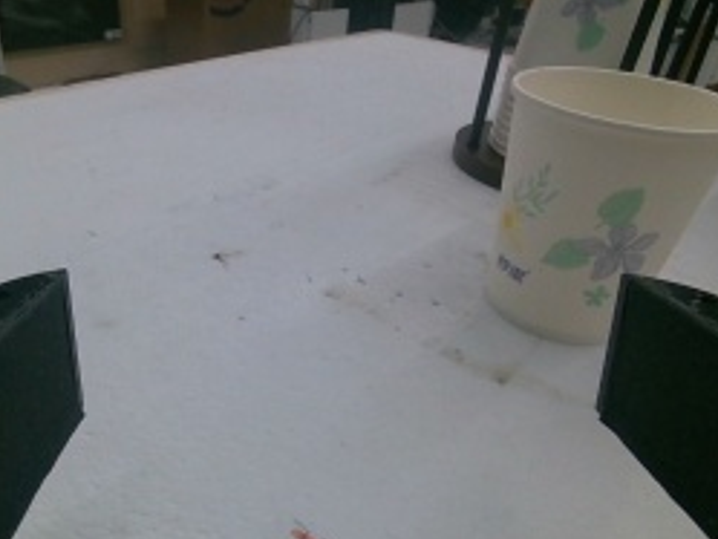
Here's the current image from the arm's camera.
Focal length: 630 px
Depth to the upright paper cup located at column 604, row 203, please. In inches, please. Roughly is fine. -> Approximately 8 inches.
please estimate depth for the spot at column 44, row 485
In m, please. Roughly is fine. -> Around 0.15 metres.
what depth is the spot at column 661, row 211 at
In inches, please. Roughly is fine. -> It's roughly 8 inches from the lens.
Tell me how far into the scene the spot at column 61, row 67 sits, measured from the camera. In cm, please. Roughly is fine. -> Roughly 252 centimetres.
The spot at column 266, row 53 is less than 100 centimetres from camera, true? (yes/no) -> yes
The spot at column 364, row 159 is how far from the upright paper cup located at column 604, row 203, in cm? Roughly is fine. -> Roughly 19 centimetres.
